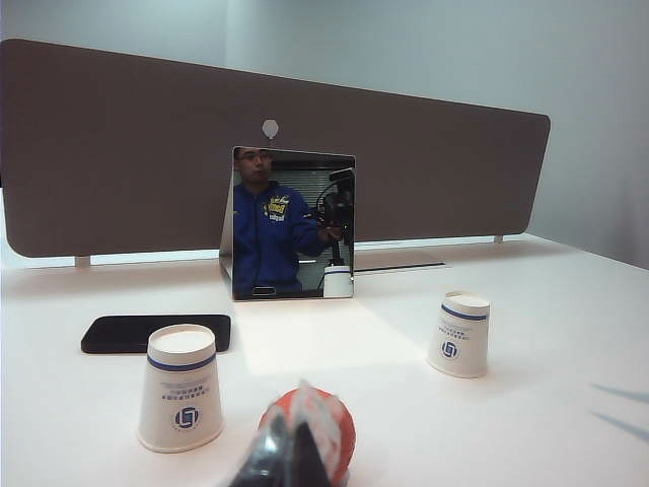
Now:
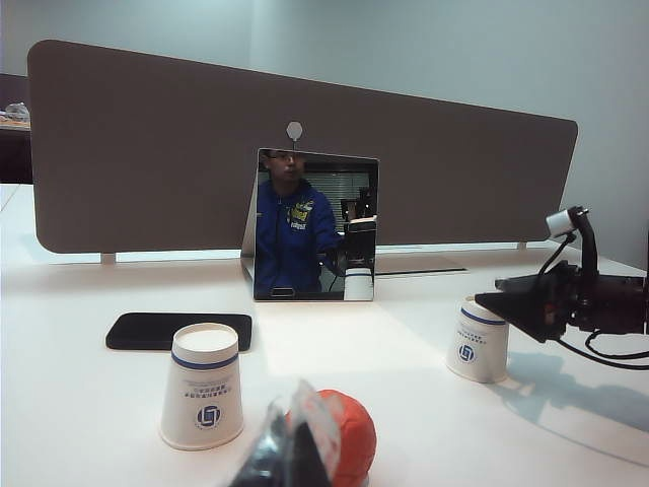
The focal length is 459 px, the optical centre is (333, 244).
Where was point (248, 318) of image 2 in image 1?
[227, 318]
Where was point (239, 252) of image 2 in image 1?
[217, 251]
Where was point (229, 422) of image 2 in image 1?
[208, 423]
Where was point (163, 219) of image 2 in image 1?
[139, 220]
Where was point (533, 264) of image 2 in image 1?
[510, 257]
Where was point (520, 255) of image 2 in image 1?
[497, 248]
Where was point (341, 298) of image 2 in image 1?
[320, 296]
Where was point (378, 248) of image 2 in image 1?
[357, 244]
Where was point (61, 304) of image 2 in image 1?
[34, 310]
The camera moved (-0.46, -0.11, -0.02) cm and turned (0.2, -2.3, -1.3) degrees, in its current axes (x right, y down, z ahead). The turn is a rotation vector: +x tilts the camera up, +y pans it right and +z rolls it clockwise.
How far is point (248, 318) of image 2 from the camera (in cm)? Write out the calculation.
Same point in image 1: (227, 318)
Lens distortion: small
Corrected for the turn = (227, 318) rotated by (-0.2, 2.3, 1.3) degrees = (245, 317)
Disparity in x = 245 - 248 = -3 px, too small to triangulate
Depth: about 61.3 cm
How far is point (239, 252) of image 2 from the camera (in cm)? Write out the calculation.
Same point in image 1: (217, 251)
Lens distortion: small
Corrected for the turn = (217, 251) rotated by (-0.2, 2.3, 1.3) degrees = (236, 250)
Disparity in x = 236 - 239 = -3 px, too small to triangulate
Depth: about 91.5 cm
